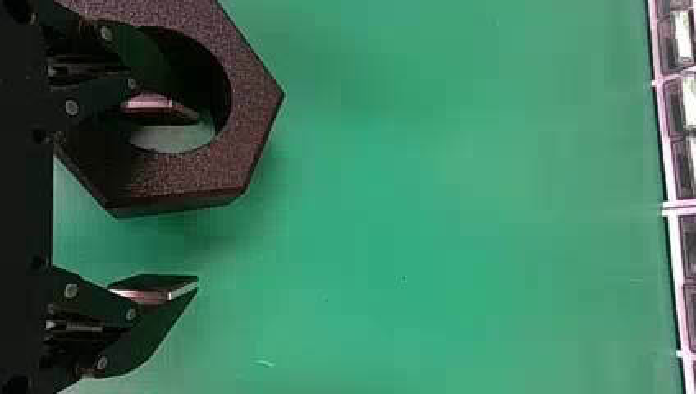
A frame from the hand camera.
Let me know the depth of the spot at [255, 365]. Around 19.3 cm
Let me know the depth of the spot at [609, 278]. Around 35.5 cm
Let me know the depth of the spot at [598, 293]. Around 34.3 cm
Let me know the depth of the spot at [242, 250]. Around 19.7 cm
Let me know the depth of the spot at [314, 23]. Around 23.6 cm
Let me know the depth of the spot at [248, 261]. Around 19.8 cm
